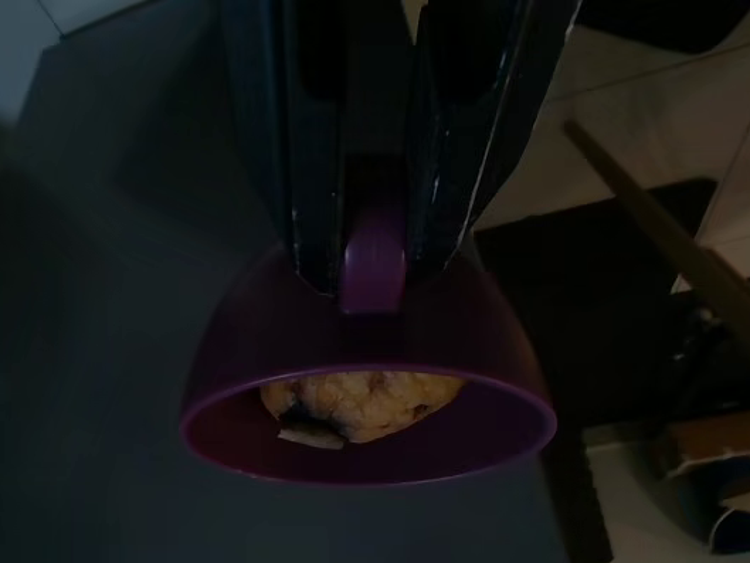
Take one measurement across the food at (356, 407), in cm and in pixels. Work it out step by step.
Real size ≈ 5.4 cm
Endpoints: (275, 417), (455, 396)
Size in pixels = sqrt((455 - 275)^2 + (417 - 396)^2) = 181 px
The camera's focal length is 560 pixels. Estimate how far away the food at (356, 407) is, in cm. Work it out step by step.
Distance from the camera = focal length * real size / size in pixels = 560 * 5.4 / 181 = 16.7 cm
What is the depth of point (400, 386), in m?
0.154
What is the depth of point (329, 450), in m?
0.186
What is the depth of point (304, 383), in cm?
15.9
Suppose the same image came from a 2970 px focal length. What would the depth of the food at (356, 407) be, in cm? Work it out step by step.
Distance from the camera = focal length * real size / size in pixels = 2970 * 5.4 / 181 = 88.6 cm
